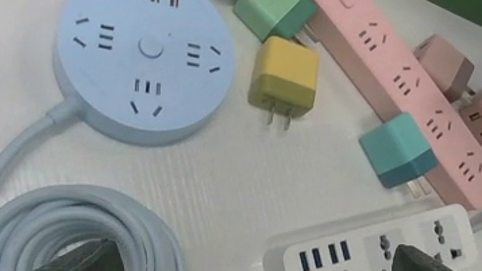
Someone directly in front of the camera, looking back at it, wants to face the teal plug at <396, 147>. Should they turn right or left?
left
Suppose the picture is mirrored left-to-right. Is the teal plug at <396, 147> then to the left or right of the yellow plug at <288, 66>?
left
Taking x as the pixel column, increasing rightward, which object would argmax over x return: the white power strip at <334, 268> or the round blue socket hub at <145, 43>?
the white power strip
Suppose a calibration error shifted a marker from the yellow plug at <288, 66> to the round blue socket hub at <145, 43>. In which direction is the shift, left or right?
left
